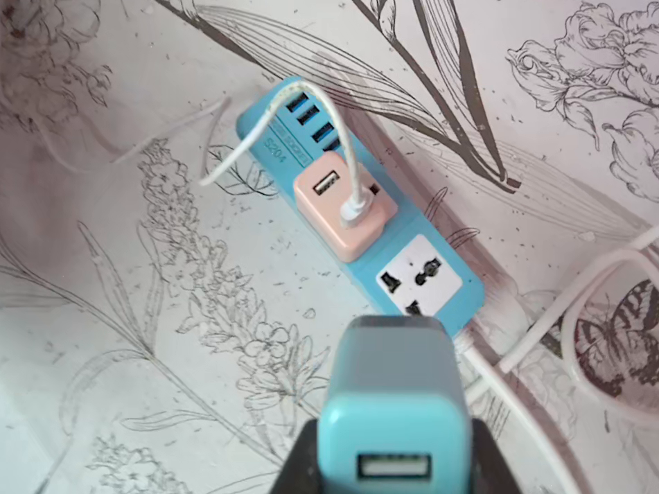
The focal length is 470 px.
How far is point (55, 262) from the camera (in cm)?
25.8
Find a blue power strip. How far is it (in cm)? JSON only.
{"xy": [301, 136], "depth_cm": 25.7}
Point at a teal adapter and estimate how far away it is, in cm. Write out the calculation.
Pixel: (393, 428)
Endpoints: (317, 460), (470, 461)
Apparent span = sqrt((470 - 317)^2 + (461 - 460)^2) = 153 px
Physical span: about 2.5 cm
Depth = focal length * physical span / apparent span = 470 * 2.5 / 153 = 7.7 cm
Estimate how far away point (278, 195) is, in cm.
27.9
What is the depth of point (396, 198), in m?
0.25
